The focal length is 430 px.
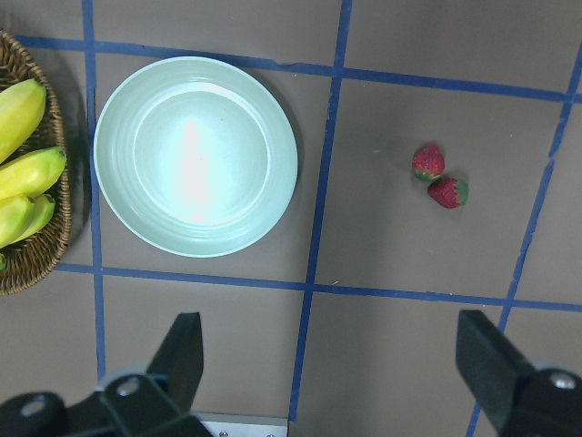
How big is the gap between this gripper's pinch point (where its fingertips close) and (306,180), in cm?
30.0

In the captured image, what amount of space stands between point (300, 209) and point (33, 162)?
0.253 m

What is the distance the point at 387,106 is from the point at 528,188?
18.1 centimetres

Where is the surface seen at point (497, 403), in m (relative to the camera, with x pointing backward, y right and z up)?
(-0.114, 0.054, -0.050)

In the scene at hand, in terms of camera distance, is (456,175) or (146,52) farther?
(456,175)

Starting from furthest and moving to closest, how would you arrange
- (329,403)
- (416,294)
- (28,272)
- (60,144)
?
(329,403) → (416,294) → (28,272) → (60,144)

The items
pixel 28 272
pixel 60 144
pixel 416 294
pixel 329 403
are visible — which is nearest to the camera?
pixel 60 144

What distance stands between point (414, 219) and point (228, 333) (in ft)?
0.826

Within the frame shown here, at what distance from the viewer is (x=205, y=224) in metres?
0.450

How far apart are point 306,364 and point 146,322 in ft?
0.644

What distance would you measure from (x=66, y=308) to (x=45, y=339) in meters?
0.053

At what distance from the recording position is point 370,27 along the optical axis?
40.4 cm

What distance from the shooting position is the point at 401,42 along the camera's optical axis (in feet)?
1.341

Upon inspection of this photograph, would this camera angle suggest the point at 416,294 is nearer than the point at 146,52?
No

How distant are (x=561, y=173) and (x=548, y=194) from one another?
25 mm

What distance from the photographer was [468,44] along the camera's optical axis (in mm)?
411

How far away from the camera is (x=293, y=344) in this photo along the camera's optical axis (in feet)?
1.677

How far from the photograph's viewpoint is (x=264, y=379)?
0.525 m

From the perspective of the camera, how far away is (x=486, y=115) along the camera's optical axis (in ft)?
1.421

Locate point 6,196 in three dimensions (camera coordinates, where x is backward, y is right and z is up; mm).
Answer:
(-375, -258, 18)

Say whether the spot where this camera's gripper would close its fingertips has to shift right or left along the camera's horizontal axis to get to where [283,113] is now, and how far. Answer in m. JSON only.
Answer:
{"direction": "left", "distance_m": 0.026}

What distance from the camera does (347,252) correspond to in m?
0.476

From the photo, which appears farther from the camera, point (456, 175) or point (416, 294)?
point (416, 294)

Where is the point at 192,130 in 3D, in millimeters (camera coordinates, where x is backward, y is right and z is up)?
(-422, -105, 86)

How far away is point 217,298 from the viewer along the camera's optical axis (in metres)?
0.488

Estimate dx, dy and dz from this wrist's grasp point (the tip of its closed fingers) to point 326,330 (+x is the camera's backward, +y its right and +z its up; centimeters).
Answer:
(-34.7, 2.2, -9.7)

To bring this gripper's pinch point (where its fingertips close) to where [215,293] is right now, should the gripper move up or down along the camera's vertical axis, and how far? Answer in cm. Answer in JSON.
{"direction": "down", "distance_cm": 4.9}
